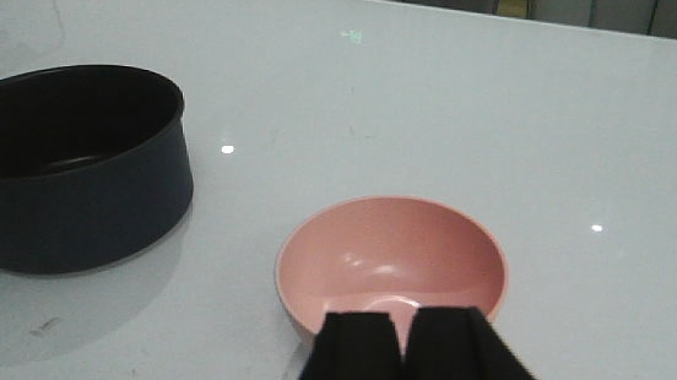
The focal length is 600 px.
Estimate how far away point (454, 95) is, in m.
0.654
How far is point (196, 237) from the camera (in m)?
0.456
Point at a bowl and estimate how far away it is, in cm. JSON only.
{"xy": [385, 254], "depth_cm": 40.7}
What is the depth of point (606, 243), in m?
0.455
